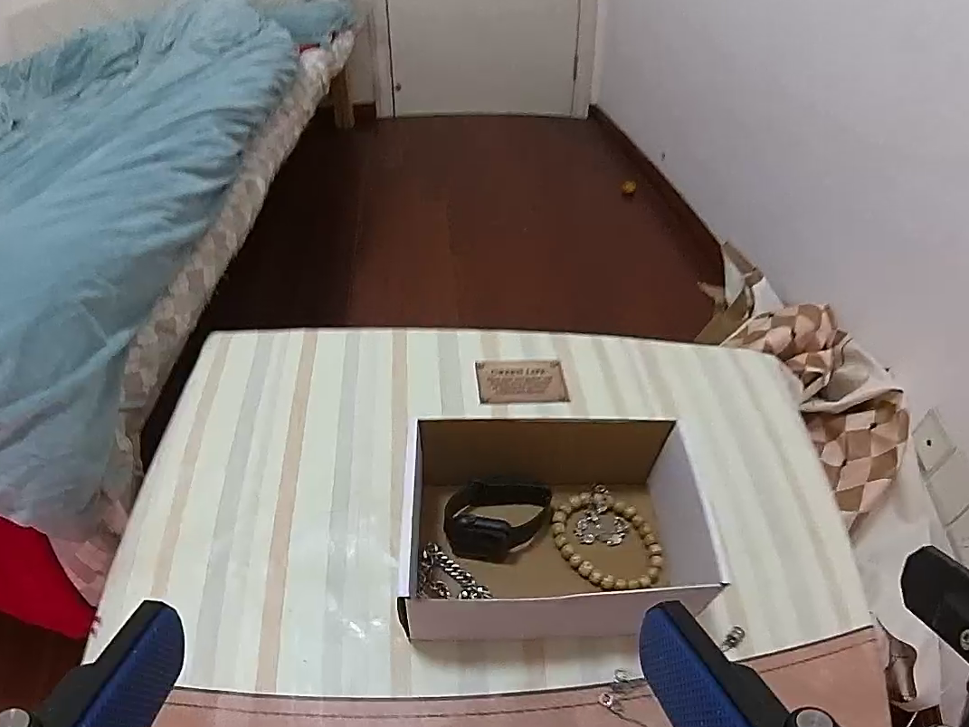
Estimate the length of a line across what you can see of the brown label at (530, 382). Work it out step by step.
Real size ≈ 7.5 cm
Endpoints: (478, 382), (565, 382)
Apparent size = 565 - 478 = 87 px
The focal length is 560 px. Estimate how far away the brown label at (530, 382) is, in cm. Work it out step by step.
Distance = focal length × real size / apparent size = 560 × 7.5 / 87 = 48.3 cm
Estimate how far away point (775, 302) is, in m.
0.890
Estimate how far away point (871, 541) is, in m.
0.617
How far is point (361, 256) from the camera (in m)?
1.389
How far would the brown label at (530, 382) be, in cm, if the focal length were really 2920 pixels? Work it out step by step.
Distance = focal length × real size / apparent size = 2920 × 7.5 / 87 = 251.7 cm
